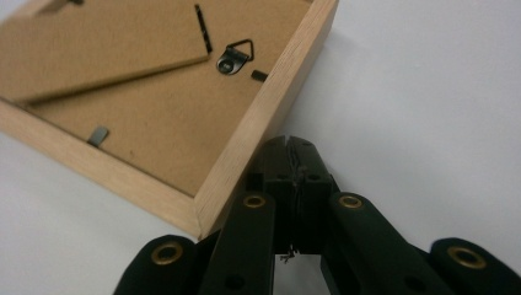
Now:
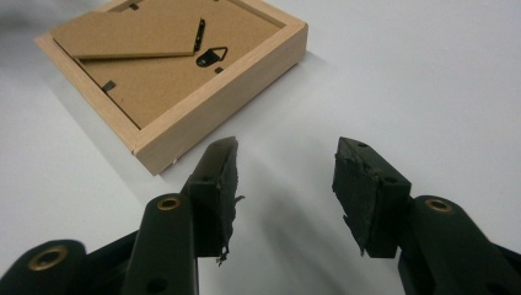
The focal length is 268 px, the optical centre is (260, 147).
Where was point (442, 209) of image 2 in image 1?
on the gripper
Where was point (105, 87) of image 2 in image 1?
moved
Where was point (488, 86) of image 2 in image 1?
[458, 125]
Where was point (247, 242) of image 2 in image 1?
out of view
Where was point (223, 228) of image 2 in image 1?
on the gripper
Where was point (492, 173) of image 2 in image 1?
hidden
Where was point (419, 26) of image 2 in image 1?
[385, 31]
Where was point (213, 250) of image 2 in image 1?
on the gripper
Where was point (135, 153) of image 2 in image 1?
moved
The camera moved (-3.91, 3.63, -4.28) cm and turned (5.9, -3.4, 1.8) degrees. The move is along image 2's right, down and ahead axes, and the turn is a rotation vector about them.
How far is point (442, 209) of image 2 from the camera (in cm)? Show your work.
Same point in image 1: it moves with the camera, so can't triangulate
Depth: about 6.5 cm
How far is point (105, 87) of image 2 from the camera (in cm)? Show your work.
Same point in image 1: it moved, so can't triangulate
Depth: about 13.9 cm
